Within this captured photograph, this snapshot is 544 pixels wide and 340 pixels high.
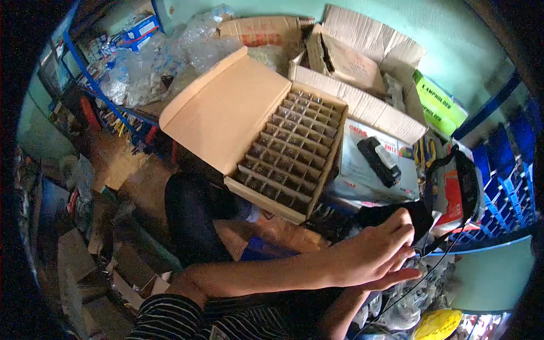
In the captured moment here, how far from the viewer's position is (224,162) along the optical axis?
0.851ft

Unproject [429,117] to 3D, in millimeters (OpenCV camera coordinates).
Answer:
(496, -193, 400)

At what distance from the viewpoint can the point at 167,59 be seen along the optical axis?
15.86 inches

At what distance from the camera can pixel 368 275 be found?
0.565 ft

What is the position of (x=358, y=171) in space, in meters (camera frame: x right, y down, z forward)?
(0.140, -0.006, 0.295)

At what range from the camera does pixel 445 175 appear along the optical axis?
349mm

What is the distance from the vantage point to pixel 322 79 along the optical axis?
0.32 metres

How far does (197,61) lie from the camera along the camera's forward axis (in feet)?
1.17

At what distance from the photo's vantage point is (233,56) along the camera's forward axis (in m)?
0.28

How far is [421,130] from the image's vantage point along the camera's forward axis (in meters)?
0.29

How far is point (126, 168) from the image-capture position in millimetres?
1168

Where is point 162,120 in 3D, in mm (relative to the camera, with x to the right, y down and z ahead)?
(-185, -84, 215)
